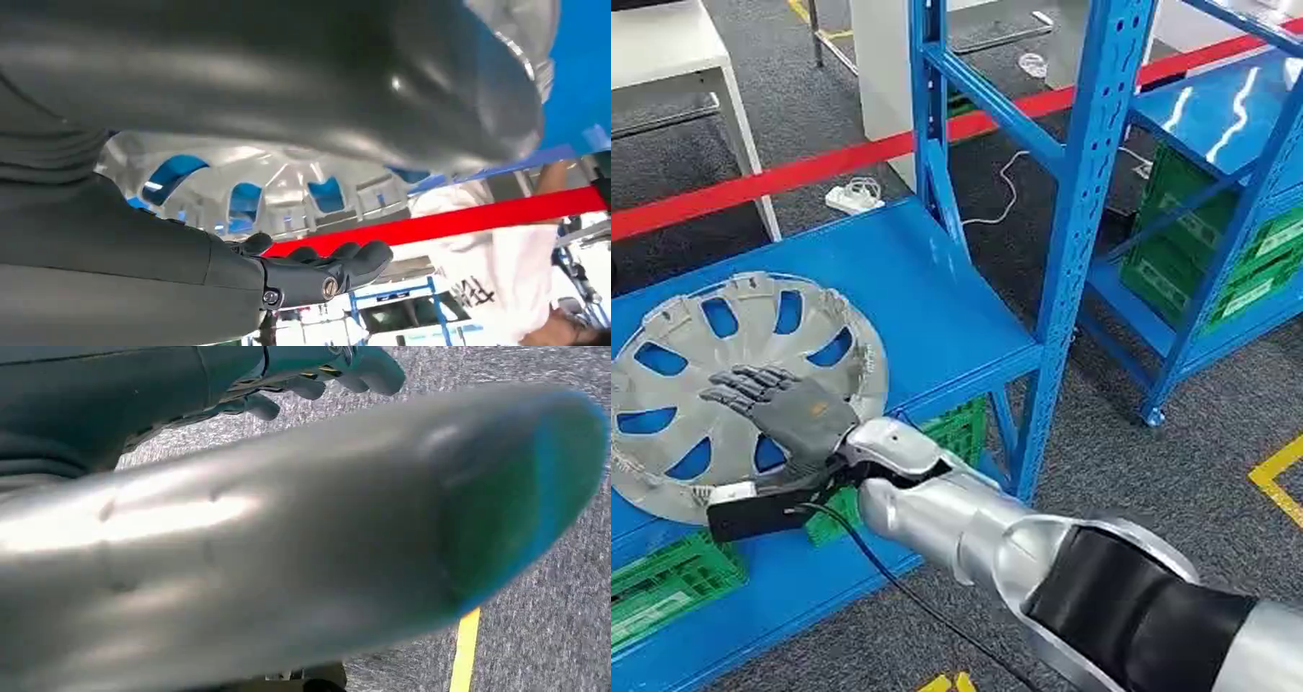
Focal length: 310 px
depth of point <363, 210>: 39 centimetres.
